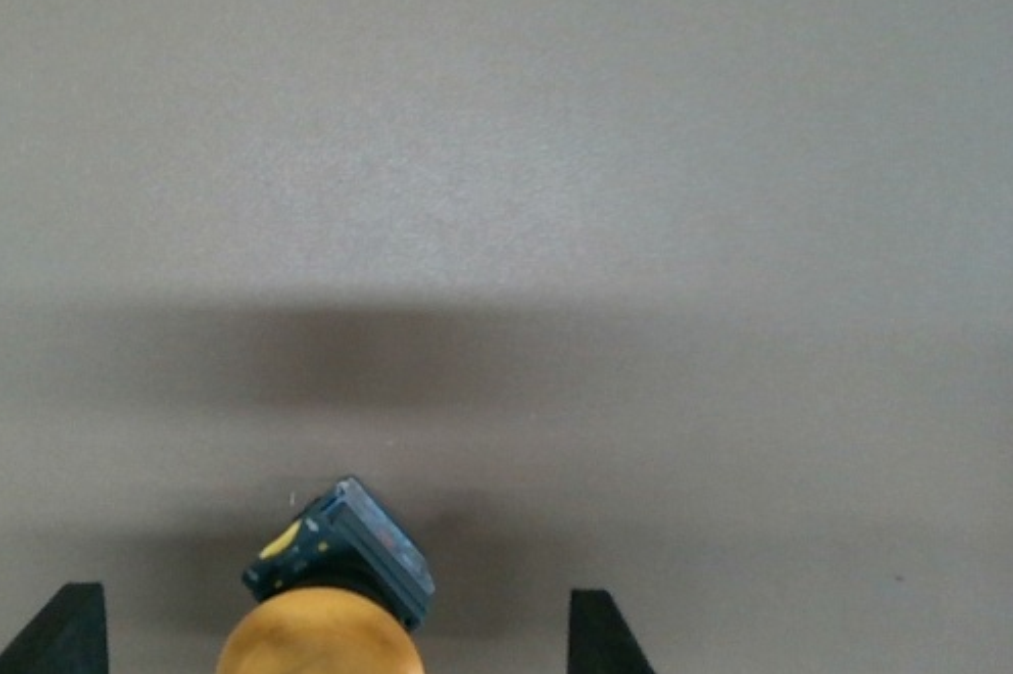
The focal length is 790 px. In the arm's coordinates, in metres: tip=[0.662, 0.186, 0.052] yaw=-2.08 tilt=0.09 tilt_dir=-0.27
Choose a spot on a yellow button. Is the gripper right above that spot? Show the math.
Yellow button: at (325, 654)
Where the gripper would land: (345, 609)
Offset right in the picture ≈ -0.001 m
Offset up in the picture ≈ 0.000 m
Picture right, in the arm's axes = (cos(yaw), sin(yaw)) = (cos(-2.08), sin(-2.08)) = (-0.487, -0.873)
Picture up, in the arm's axes = (-sin(yaw), cos(yaw)) = (0.873, -0.487)
Move = offset right · picture right + offset up · picture up = -0.001 · (-0.487, -0.873) + 0.000 · (0.873, -0.487) = (0.000, 0.001) m
New position = tip + move = (0.662, 0.186) + (0.000, 0.001) = (0.662, 0.187) m
Length of the move = √(0.000² + 0.001²) = 0.001 m
Lined up (within 0.02 m)? 0.001 < 0.02, so yes
